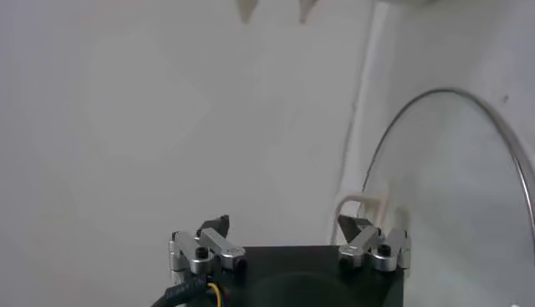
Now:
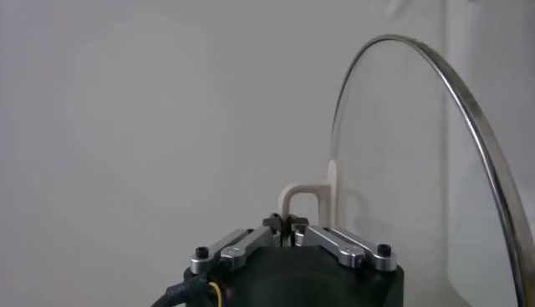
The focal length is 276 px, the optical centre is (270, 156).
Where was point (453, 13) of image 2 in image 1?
[373, 34]
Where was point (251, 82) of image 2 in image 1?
[190, 54]
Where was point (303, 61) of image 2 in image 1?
[239, 46]
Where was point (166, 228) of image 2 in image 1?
[91, 171]
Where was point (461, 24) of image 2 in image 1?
[373, 45]
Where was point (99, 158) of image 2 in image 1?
[38, 93]
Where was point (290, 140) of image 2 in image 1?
[215, 115]
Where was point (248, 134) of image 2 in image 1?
[179, 102]
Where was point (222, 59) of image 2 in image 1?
[168, 27]
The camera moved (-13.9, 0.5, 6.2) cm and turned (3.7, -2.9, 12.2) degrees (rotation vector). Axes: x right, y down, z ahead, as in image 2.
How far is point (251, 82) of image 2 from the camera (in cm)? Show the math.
Match in image 1: (190, 54)
Lens distortion: small
With the camera's turn undone = (190, 54) rotated by (-3.7, 2.9, -12.2) degrees = (189, 92)
Disparity in x = 189 - 251 = -62 px
Pixels from centre = 189 - 270 = -81 px
Depth = (focal length * move right - pixels from centre * move ahead) / disparity = (276 * (-13.9) - (-81) * 6.2) / (-62) = (-3836.4 - (-502.2)) / (-62) = -3334.2 / (-62) = 53.8 cm
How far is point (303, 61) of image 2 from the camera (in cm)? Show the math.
Match in image 1: (239, 46)
Lens distortion: small
With the camera's turn undone = (239, 46) rotated by (-3.7, 2.9, -12.2) degrees = (234, 74)
Disparity in x = 234 - 303 = -69 px
Pixels from centre = 234 - 270 = -36 px
Depth = (focal length * move right - pixels from centre * move ahead) / disparity = (276 * (-13.9) - (-36) * 6.2) / (-69) = (-3836.4 - (-223.2)) / (-69) = -3613.2 / (-69) = 52.4 cm
